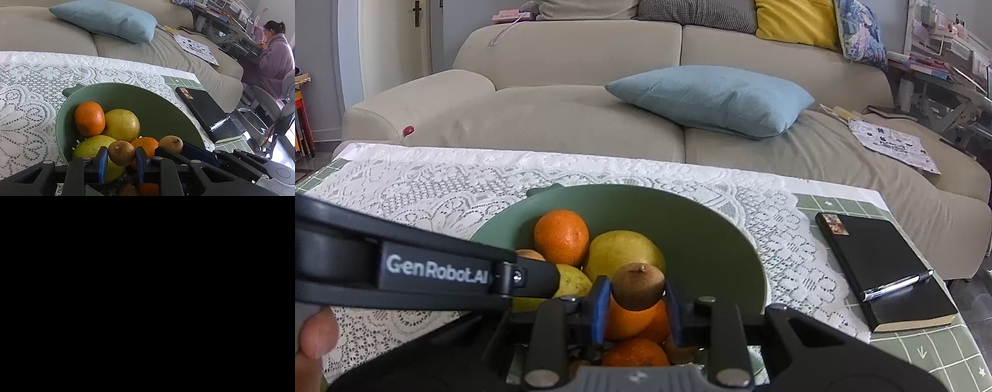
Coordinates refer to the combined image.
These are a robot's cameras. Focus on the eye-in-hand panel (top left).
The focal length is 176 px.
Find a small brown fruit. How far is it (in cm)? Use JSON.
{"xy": [122, 153], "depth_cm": 14.5}
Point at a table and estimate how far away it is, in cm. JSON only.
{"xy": [184, 81], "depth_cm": 59.0}
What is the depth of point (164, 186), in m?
0.071
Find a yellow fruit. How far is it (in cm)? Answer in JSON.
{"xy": [122, 125], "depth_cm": 24.2}
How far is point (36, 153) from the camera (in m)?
0.224
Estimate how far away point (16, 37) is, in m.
0.463
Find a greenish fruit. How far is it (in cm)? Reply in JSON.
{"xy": [92, 147], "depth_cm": 19.7}
